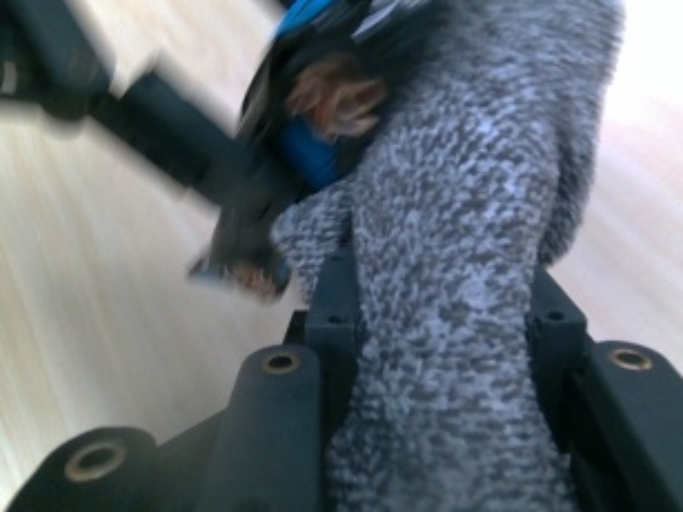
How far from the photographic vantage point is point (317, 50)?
4.17 inches

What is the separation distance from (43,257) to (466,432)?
0.254 m

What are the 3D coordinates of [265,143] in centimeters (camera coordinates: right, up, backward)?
(-1.8, 2.7, -11.8)

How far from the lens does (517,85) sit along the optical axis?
0.082 m

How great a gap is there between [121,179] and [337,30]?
0.211m

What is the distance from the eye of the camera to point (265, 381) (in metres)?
0.068

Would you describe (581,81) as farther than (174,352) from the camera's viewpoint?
No

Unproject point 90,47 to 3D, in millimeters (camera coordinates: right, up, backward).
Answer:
(-48, 40, -97)

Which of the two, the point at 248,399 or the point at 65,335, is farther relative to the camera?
the point at 65,335

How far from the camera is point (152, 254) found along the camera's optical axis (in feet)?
0.815

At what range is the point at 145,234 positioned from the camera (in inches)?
10.06

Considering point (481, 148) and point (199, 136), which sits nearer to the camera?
point (481, 148)

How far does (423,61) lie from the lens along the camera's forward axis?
86 millimetres

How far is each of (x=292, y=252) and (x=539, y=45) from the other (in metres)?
0.063

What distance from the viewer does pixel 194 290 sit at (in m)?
0.235

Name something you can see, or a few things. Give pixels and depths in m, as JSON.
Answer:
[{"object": "grey speckled cloth", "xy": [468, 266], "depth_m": 0.074}]

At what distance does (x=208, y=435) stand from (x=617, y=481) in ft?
0.179

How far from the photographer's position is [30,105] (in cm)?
9.6
